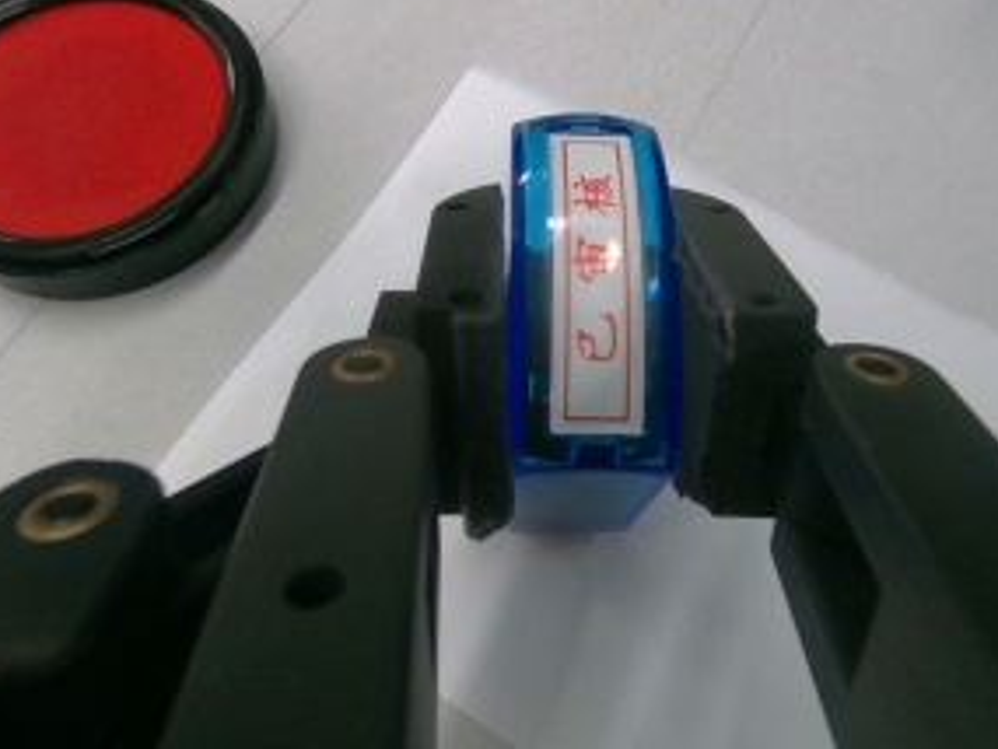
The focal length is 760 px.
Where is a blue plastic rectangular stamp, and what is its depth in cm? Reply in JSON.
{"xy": [593, 274], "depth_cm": 8.1}
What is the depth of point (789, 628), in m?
0.124
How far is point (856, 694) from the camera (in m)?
0.068
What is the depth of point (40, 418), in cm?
13.4
